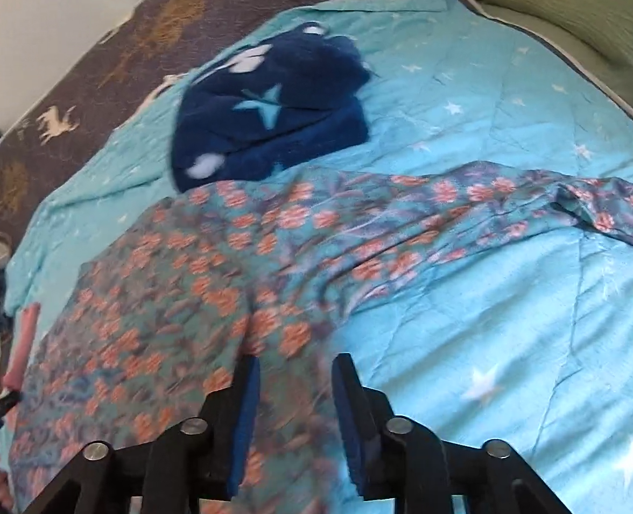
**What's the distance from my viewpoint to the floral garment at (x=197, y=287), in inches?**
8.6 inches

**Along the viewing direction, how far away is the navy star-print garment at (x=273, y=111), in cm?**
24.4 centimetres

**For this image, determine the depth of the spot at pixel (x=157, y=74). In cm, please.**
72.1 centimetres

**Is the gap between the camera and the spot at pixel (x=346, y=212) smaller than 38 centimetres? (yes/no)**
Yes

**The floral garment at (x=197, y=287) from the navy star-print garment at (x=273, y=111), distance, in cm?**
14.7 centimetres

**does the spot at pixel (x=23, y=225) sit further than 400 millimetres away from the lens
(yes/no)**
Yes

